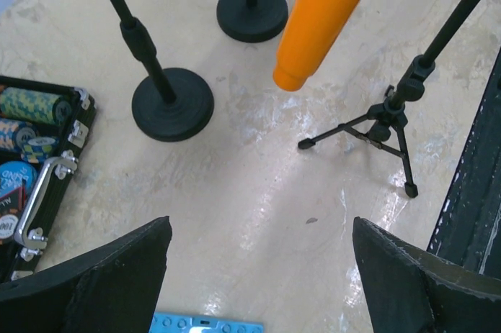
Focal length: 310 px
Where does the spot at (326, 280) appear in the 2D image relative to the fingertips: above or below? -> below
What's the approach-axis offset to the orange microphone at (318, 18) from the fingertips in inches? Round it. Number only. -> 4
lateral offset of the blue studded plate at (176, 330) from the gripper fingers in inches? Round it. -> left 4
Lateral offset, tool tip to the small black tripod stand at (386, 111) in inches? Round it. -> right 5
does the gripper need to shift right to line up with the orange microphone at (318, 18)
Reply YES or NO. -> YES
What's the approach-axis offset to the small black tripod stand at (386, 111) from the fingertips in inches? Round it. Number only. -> 7
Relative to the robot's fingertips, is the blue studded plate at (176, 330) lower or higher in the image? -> lower
